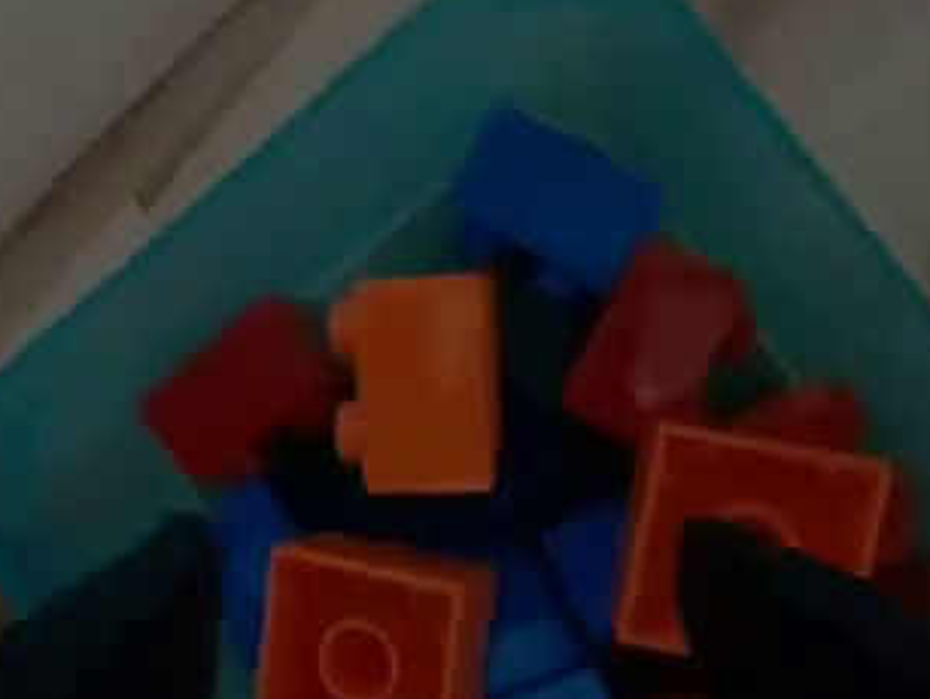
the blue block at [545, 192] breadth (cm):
1.9
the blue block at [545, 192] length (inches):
1.2
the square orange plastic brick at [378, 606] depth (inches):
6.1
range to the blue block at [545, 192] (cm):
16.3
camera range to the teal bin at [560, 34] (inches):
5.9
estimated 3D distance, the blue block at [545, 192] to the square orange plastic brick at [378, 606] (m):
0.073
